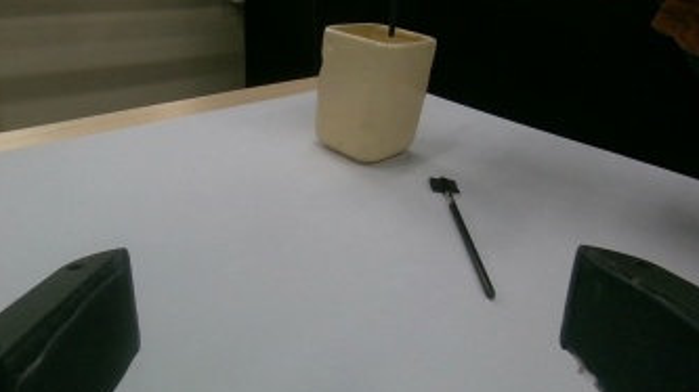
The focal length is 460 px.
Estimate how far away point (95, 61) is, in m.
1.436
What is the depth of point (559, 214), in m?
0.386
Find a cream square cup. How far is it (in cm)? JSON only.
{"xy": [374, 78], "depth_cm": 38.3}
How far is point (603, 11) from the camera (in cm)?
71.9
